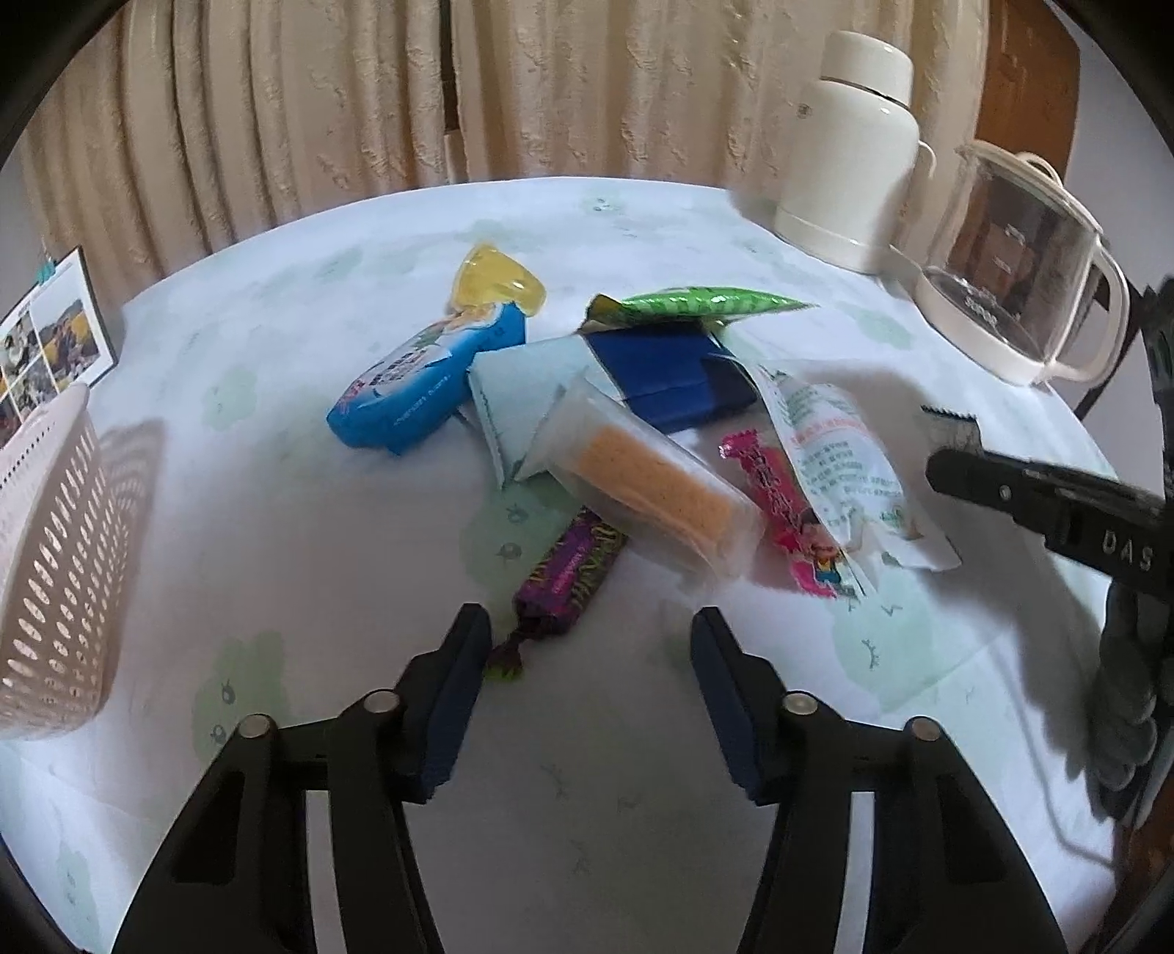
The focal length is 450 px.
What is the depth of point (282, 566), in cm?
13.2
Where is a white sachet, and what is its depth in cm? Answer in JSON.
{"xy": [837, 456], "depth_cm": 14.0}
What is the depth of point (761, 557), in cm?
14.2
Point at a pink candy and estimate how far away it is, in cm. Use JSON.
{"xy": [786, 514], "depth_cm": 13.7}
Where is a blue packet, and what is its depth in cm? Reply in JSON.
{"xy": [419, 382], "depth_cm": 15.2}
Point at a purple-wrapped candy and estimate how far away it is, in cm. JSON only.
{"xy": [566, 569], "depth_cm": 12.7}
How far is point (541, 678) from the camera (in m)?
0.117
